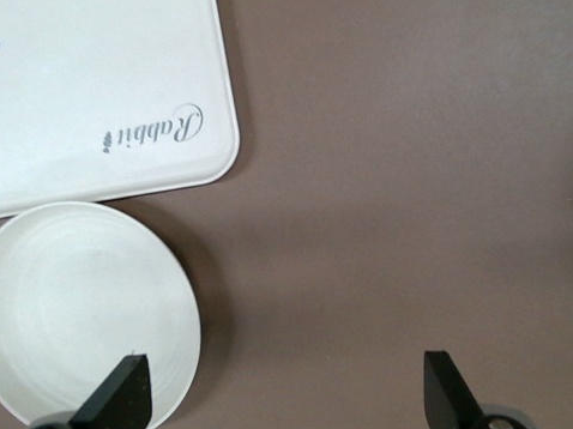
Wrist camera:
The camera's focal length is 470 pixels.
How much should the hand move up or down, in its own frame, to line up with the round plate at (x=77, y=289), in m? down by 0.046
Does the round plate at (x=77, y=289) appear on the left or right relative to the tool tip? left
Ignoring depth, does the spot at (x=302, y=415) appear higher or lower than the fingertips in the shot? Lower
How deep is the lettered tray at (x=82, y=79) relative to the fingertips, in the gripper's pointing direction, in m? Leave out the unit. 0.220
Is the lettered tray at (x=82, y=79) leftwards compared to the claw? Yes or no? Yes
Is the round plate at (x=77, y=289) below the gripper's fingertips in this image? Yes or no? No
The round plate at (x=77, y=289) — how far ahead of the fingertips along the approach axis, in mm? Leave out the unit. 218
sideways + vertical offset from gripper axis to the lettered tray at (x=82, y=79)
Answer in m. left by 0.175, up by 0.125
